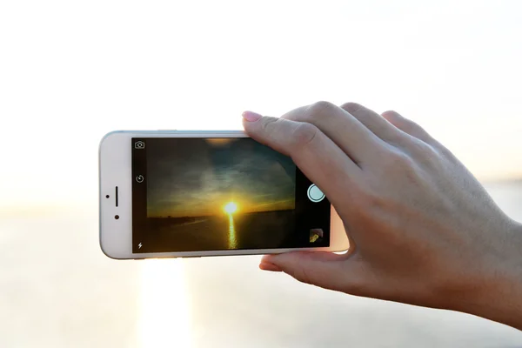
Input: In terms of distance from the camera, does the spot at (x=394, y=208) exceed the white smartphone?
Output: nope
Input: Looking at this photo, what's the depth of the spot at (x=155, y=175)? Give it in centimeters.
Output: 40.2
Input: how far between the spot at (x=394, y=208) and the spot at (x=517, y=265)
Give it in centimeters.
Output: 6.0
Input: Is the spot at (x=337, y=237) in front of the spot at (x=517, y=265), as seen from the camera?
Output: nope
